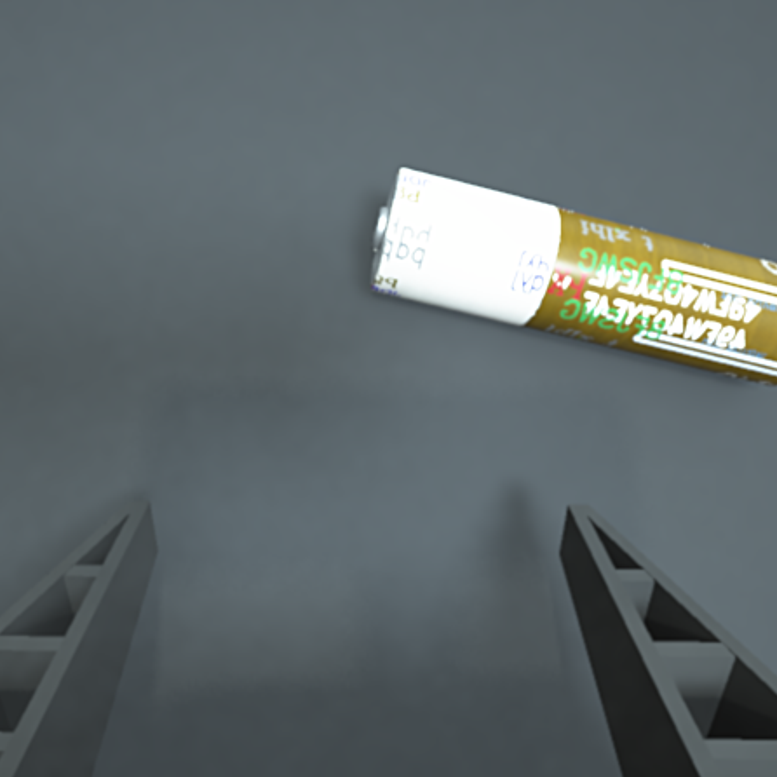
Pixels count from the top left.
- the battery near <596, 281> vertical misalignment, end effector frame: Up 0.9 inches.
- Cam-frame fingertip up/down to face pixel <176, 87>: Up.
- the battery near <596, 281> lateral displacement from the gripper axis: Right 1.3 inches.
